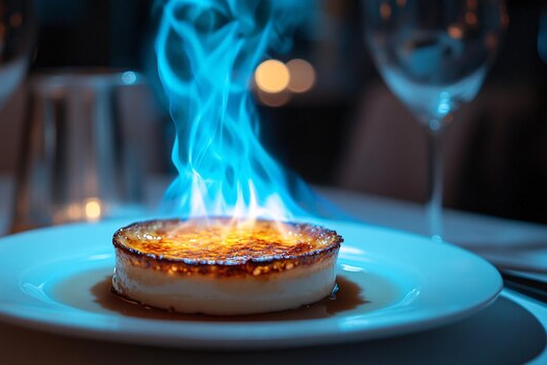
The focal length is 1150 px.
### What length does the round dessert have?
9.9cm

### Can you estimate how long the caramelized sugar crust is?
11.0cm

